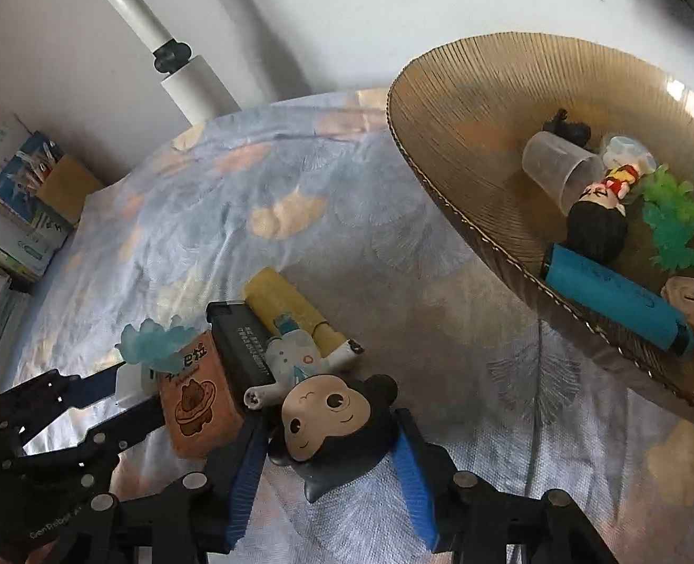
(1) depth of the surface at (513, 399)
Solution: It's roughly 10.7 cm from the lens.
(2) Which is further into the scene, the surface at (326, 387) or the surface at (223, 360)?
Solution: The surface at (223, 360), I'd say.
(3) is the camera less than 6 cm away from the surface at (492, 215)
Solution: Nope
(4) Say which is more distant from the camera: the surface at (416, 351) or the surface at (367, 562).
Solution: The surface at (416, 351) is further away.
